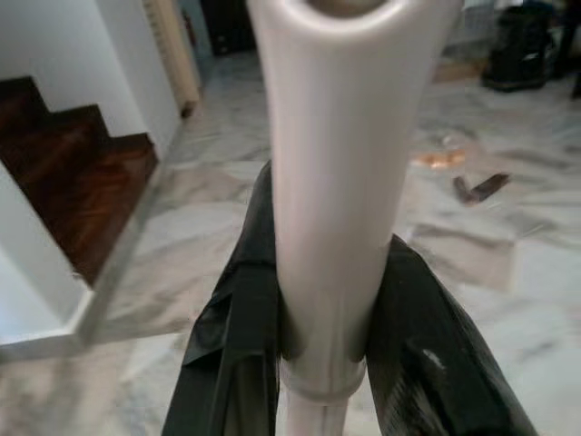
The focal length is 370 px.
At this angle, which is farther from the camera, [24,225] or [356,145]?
[24,225]

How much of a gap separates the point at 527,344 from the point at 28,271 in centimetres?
122.3

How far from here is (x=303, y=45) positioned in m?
0.058

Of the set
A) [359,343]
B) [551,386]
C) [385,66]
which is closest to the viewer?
[385,66]

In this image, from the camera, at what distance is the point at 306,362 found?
0.081 metres

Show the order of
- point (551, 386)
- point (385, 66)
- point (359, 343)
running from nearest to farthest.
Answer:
point (385, 66)
point (359, 343)
point (551, 386)

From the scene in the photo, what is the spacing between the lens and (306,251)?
0.062 metres

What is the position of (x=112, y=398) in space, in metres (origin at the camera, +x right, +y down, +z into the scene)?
(-0.456, 0.452, 0.928)

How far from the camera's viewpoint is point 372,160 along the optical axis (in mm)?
69

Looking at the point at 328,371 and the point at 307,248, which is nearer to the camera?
the point at 307,248

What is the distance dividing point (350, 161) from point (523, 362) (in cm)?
100.8

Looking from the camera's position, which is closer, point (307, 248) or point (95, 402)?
point (307, 248)

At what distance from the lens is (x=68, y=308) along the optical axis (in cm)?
102.4

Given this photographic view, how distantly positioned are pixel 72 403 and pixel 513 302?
45.72 inches

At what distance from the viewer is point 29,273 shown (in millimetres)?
909

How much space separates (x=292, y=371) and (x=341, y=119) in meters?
0.056

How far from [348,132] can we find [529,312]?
1092 mm

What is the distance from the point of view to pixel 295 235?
6.1 centimetres

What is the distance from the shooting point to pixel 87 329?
1.065 m

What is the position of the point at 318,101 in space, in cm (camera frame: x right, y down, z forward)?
(0.4, -2.0, 6.2)

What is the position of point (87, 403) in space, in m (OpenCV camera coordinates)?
(-0.516, 0.464, 0.925)

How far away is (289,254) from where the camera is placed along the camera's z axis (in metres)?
0.064

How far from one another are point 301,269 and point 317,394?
4.4 cm
